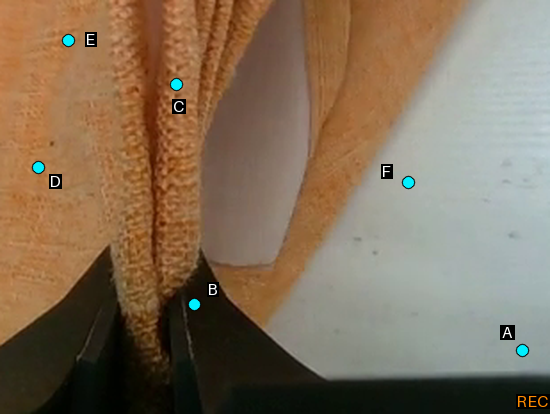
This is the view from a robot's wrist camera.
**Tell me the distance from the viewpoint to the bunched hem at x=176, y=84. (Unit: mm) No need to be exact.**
The bunched hem at x=176, y=84 sits about 116 mm away.

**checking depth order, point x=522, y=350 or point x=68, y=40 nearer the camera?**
Point x=522, y=350 is closest.

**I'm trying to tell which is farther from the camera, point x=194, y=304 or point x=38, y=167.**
Point x=38, y=167 sits farther back.

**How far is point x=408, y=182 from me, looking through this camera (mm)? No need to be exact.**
Close to 254 mm.

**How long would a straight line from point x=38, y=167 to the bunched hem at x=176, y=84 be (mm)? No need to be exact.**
200 mm or so.

